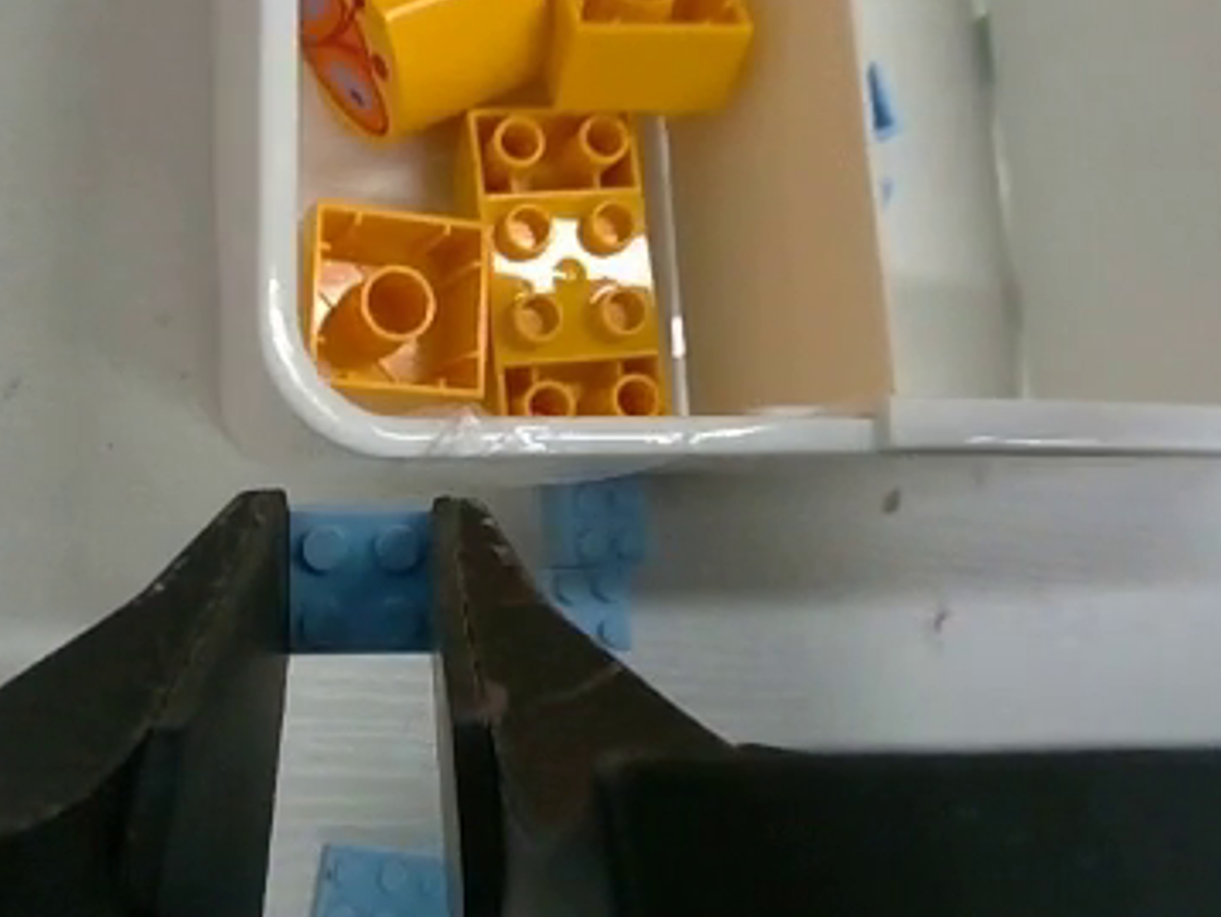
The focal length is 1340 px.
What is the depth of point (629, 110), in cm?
24.5
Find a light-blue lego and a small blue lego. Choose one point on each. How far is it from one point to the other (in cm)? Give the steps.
Light-blue lego: at (383, 898), depth: about 23.1 cm
Small blue lego: at (363, 584), depth: about 15.1 cm
Difference in the image plane: about 6.7 cm
Depth difference = 23.1 - 15.1 = 8.0 cm
Distance = sqrt(difference in the image plane^2 + depth difference^2) = sqrt(6.7^2 + 8.0^2) = 10.4 cm
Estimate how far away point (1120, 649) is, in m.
0.296
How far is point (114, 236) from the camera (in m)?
0.237
